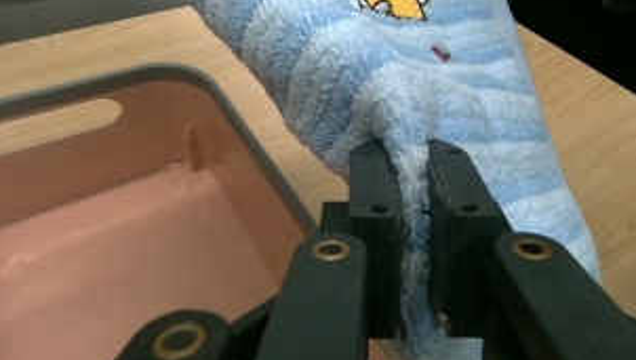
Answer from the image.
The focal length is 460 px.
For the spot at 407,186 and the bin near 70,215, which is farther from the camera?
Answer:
the bin near 70,215
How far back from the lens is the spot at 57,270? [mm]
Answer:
298 mm
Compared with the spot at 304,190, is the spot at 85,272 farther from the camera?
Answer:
no
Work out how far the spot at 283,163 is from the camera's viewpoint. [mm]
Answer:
369 mm
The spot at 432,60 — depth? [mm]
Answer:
150 mm
